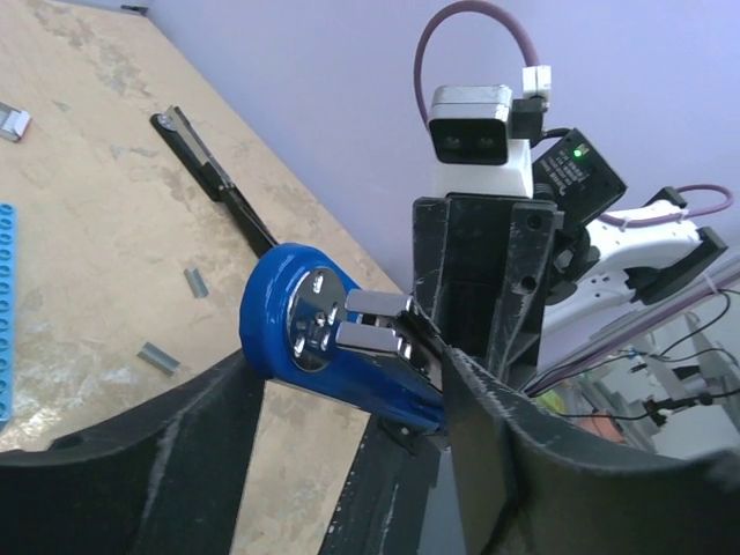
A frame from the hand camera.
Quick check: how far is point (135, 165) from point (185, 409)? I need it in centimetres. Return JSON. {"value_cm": 54.7}
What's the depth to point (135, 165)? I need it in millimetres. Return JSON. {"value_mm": 543}
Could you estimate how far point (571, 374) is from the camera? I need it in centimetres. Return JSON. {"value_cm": 86.6}
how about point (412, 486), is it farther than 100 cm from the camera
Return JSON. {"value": false}
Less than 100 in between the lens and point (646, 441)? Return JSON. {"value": true}
